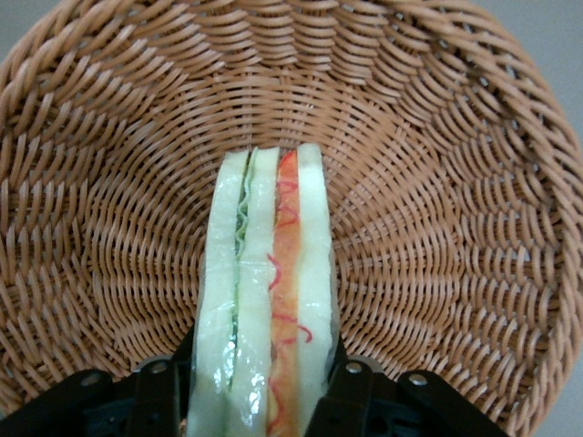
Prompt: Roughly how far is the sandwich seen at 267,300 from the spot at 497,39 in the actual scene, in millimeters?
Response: It comes to 131 millimeters.

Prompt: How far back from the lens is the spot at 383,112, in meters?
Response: I'd say 0.18 meters.

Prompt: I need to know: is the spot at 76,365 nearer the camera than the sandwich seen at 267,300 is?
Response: No.

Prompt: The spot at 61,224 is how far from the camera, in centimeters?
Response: The spot at 61,224 sits about 19 centimeters away.

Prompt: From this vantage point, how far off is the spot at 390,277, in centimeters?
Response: The spot at 390,277 sits about 20 centimeters away.

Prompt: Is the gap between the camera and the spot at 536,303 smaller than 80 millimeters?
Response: No.

